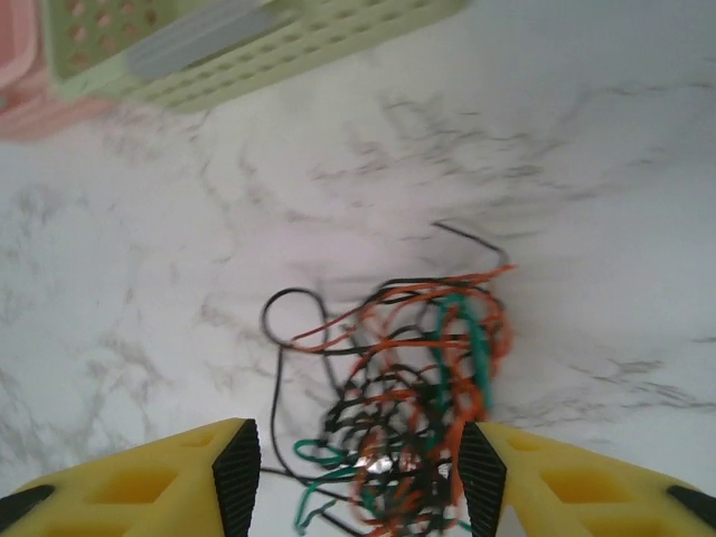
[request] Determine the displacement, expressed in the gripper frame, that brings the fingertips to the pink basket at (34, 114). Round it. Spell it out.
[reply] Left by ten inches, up by one inch, forward by eleven inches.
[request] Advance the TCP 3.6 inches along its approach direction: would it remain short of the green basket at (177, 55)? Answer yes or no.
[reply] Yes.
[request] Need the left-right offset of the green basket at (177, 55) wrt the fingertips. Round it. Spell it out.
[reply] Left by three inches.
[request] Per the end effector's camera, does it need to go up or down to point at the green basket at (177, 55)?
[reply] Up.
